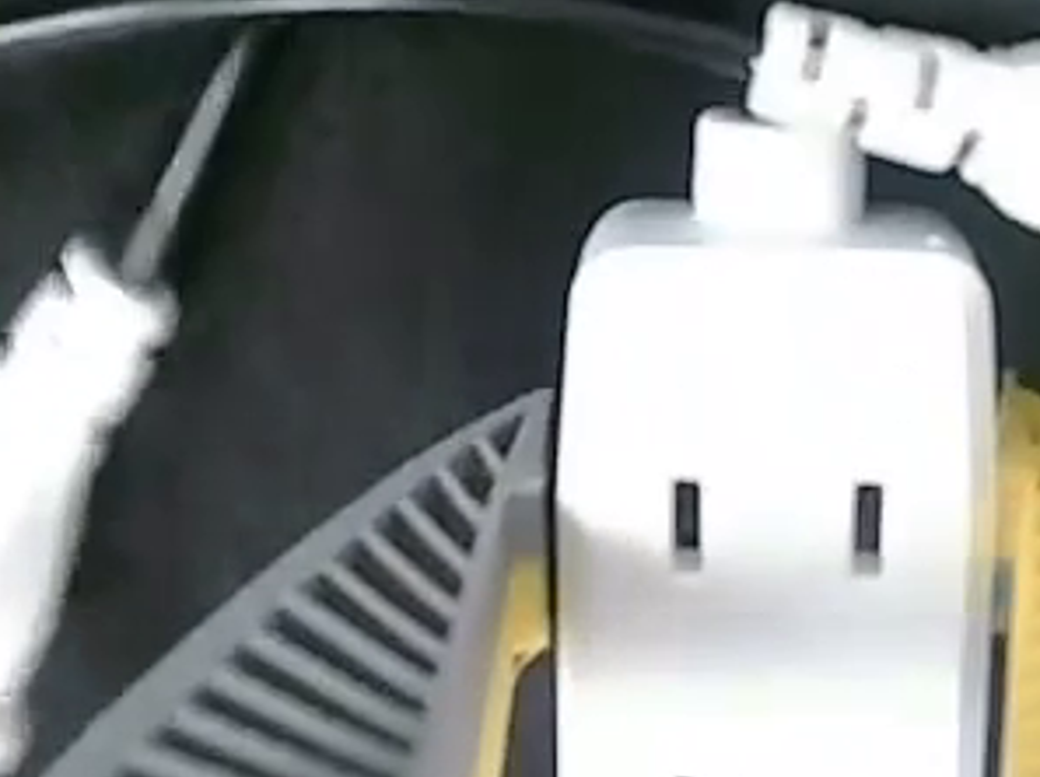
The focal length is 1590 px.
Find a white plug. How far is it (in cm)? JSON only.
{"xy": [775, 481], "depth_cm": 10.4}
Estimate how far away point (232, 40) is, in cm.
12.5
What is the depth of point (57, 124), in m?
0.128
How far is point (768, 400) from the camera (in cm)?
10.4
